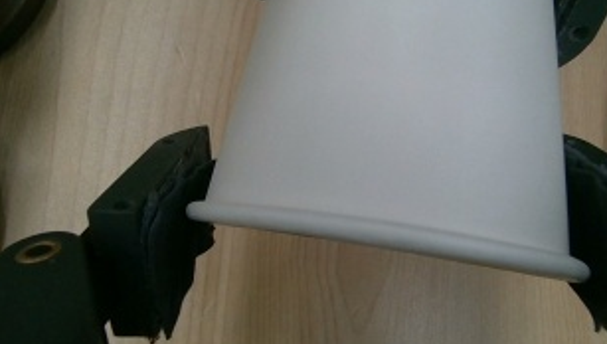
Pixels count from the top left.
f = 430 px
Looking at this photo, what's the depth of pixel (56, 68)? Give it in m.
0.163 m
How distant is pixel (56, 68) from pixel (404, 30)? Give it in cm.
15.1 cm
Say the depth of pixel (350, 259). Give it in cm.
17.0 cm
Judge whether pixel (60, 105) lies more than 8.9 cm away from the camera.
yes
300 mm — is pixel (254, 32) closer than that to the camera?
yes
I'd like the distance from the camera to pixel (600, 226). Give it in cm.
6.5 cm
